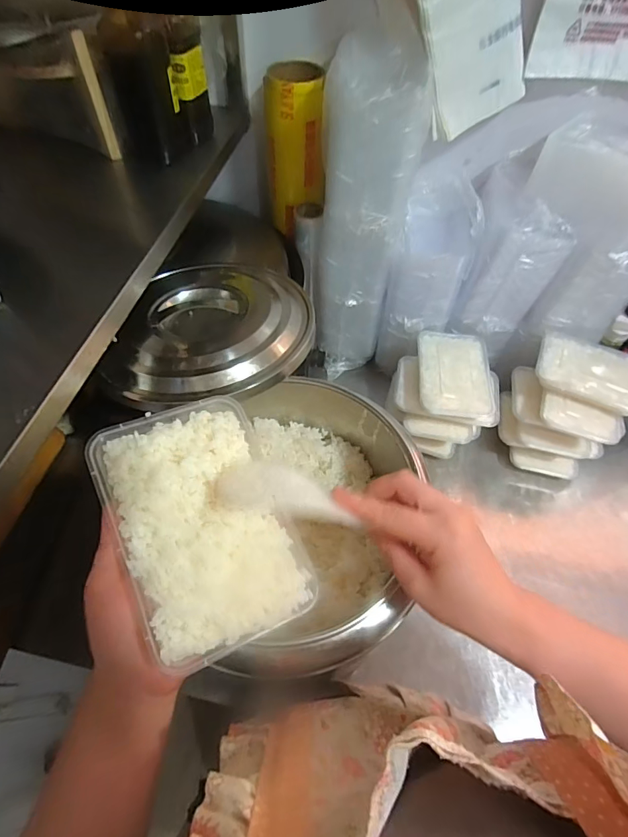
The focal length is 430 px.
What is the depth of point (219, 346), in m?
0.474
